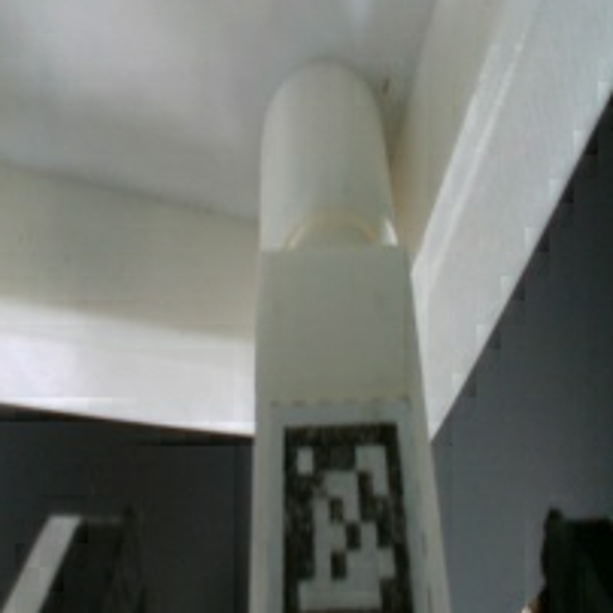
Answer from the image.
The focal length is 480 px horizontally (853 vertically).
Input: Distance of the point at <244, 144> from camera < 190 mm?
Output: Yep
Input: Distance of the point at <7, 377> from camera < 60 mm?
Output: Nope
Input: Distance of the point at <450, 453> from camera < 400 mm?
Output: Yep
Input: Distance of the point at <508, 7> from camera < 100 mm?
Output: Yep
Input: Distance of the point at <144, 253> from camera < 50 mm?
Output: Nope
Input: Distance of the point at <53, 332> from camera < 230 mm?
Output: Yep
